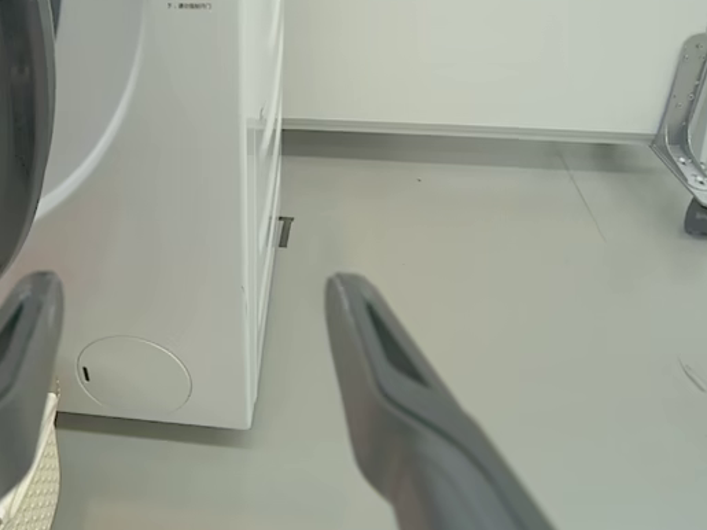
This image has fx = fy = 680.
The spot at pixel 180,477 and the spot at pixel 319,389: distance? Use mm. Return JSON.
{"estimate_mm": 187}
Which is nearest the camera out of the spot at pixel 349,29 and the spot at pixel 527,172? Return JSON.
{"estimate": "spot at pixel 349,29"}
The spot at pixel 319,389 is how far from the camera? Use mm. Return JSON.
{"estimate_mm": 743}
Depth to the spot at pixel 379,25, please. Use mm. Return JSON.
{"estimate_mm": 1037}
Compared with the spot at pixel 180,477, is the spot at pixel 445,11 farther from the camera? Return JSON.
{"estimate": true}
